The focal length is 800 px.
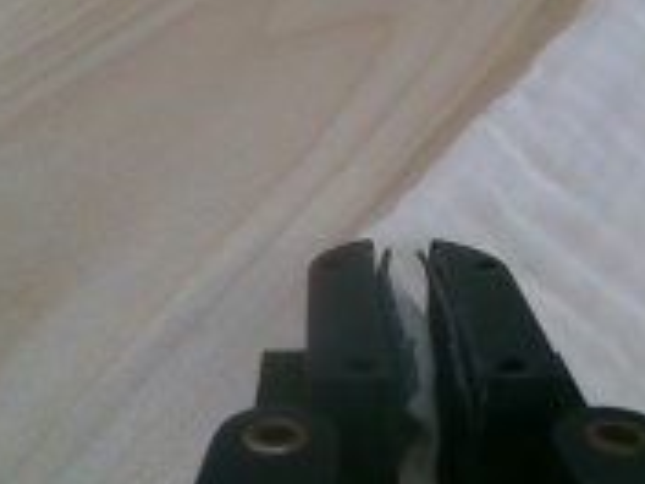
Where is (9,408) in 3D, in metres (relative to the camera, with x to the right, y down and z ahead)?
(-0.041, 0.022, 0.104)

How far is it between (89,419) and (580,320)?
6.5 cm

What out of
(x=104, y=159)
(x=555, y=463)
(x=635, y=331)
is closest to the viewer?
(x=555, y=463)

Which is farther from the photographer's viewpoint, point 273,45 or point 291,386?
point 273,45

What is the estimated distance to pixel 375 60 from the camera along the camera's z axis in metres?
0.144

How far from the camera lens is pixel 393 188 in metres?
0.129

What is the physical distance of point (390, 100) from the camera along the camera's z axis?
0.457ft

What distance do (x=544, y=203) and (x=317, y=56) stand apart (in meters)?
0.053

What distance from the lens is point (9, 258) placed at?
0.115m

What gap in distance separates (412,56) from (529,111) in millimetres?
24

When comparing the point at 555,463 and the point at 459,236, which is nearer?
the point at 555,463

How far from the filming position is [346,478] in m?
0.074

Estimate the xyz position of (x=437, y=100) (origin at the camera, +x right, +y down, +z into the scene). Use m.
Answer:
(0.020, -0.025, 0.140)

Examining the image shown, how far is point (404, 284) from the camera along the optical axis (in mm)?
101

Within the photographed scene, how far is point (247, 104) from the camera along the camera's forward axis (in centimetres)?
13.5

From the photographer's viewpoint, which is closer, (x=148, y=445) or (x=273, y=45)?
(x=148, y=445)

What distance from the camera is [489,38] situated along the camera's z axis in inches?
5.92

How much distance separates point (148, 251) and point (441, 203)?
44mm

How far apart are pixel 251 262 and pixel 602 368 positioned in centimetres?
5.2

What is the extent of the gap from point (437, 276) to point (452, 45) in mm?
69

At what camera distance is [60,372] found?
0.107 metres

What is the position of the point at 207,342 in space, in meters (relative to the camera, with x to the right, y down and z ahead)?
(-0.016, 0.014, 0.112)

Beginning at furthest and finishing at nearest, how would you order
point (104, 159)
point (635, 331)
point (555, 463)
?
1. point (104, 159)
2. point (635, 331)
3. point (555, 463)
